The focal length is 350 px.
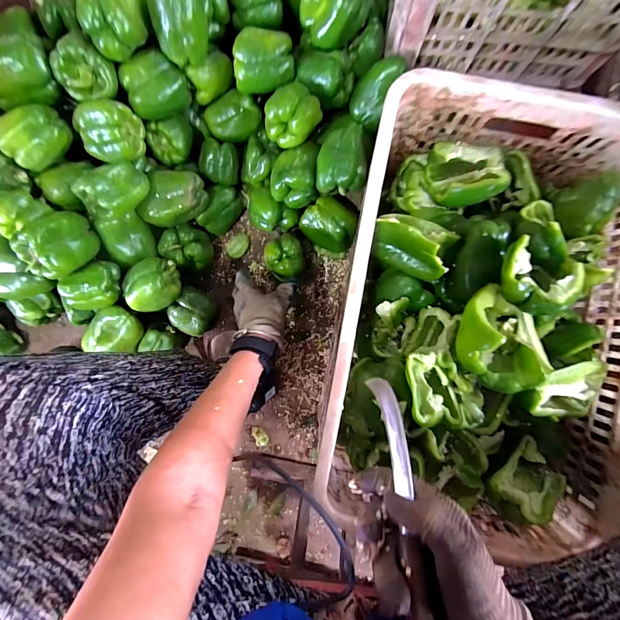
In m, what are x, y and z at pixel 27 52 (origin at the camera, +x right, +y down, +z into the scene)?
(-0.390, -0.357, 0.480)

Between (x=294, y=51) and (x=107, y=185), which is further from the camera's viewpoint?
(x=294, y=51)

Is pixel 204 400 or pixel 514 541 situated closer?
pixel 204 400

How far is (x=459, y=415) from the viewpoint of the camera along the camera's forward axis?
1.327 feet

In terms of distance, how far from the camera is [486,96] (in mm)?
393

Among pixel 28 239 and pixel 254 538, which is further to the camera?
pixel 254 538

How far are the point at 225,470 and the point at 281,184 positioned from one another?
426 mm

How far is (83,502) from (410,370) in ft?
1.055

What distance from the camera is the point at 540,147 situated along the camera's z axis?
1.523ft

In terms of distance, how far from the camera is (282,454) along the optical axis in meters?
0.673

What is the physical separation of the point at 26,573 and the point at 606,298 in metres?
0.665

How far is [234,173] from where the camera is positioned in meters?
0.618

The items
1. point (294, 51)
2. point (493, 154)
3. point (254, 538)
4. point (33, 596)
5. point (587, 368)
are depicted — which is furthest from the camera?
point (254, 538)

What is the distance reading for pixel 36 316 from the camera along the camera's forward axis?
25.12 inches

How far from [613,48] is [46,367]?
2.664ft

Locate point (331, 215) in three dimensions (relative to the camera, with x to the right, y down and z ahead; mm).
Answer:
(36, -162, 597)

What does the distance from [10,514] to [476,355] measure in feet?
1.401

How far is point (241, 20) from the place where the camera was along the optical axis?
54.3 centimetres

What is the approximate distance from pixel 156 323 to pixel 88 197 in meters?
0.232

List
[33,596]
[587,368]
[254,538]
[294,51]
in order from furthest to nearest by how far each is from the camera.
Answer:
[254,538] → [294,51] → [587,368] → [33,596]

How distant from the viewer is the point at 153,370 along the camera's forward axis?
1.512ft

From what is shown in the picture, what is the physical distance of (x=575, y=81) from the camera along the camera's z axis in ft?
1.792

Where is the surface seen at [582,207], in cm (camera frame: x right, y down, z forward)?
(35.9, -13.5, 45.7)
